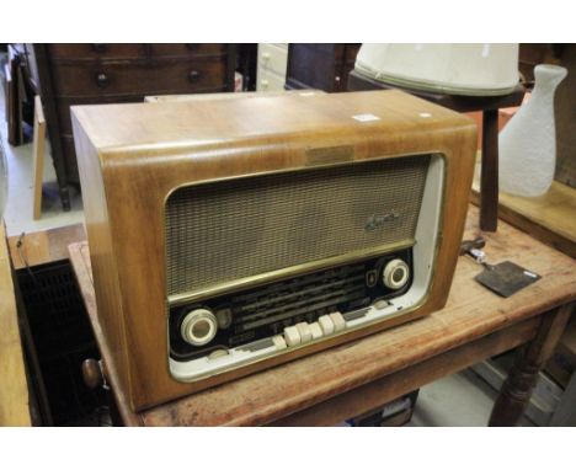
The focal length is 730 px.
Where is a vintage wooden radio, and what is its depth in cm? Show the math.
Position in the image: (265, 228)
Opposite edges: (95, 272), (472, 176)
Apparent size = √((472 - 95)² + (272 - 176)²) = 389 px
Actual size ≈ 55.4 cm
Distance from the camera = focal length · actual size / apparent size = 730 · 55.4 / 389 = 104.0 cm
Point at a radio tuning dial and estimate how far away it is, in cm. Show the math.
Position in the image: (198, 327)
Opposite edges: (184, 340), (213, 314)
Apparent size = √((213 - 184)² + (340 - 314)²) = 39 px
Actual size ≈ 5.6 cm
Distance from the camera = focal length · actual size / apparent size = 730 · 5.6 / 39 = 104.8 cm
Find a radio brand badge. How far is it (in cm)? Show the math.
Position in the image: (380, 220)
Opposite edges: (364, 227), (398, 213)
Apparent size = √((398 - 364)² + (227 - 213)²) = 37 px
Actual size ≈ 5.6 cm
Distance from the camera = focal length · actual size / apparent size = 730 · 5.6 / 37 = 110.5 cm
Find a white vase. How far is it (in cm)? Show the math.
Position in the image: (532, 139)
Opposite edges: (518, 195), (549, 65)
Apparent size = √((549 - 518)² + (195 - 65)²) = 134 px
Actual size ≈ 28.0 cm
Distance from the camera = focal length · actual size / apparent size = 730 · 28.0 / 134 = 152.5 cm
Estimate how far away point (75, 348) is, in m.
1.761
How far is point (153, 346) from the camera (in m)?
0.991
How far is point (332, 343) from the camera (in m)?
1.147
